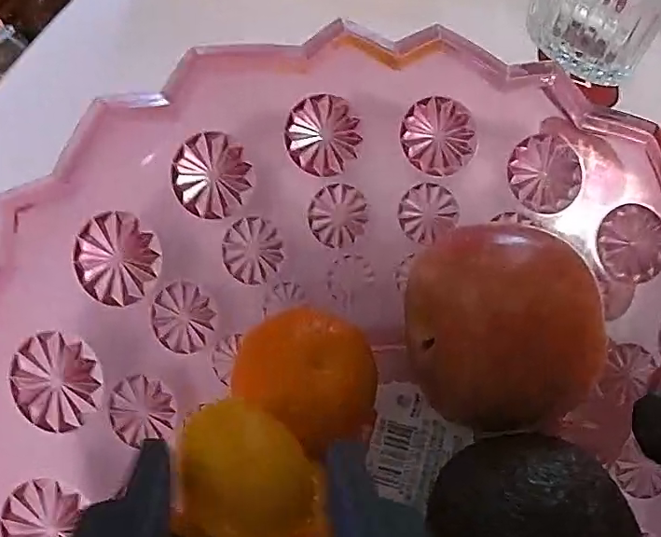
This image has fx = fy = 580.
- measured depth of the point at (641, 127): 18.9 centimetres
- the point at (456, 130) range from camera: 20.7 centimetres
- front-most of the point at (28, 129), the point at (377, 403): The point at (377, 403)
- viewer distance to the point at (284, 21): 29.8 centimetres
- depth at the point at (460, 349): 15.6 centimetres
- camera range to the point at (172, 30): 28.8 centimetres
